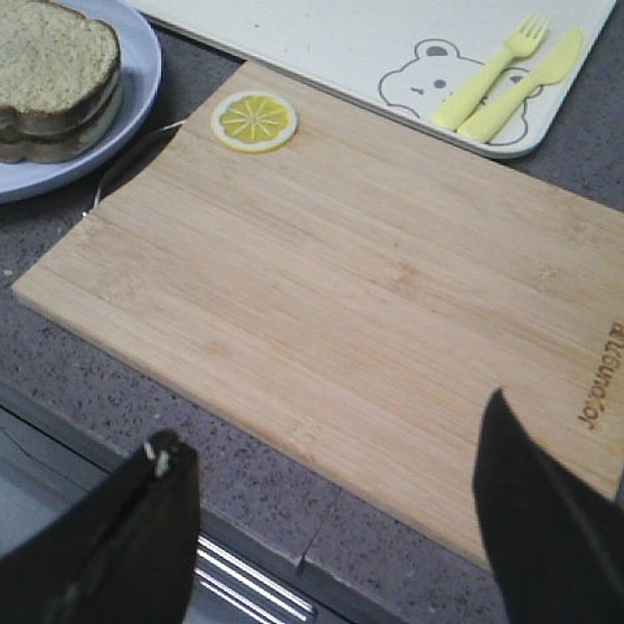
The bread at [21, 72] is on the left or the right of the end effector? Left!
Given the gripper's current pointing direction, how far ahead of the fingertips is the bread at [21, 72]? Estimated 323 mm.
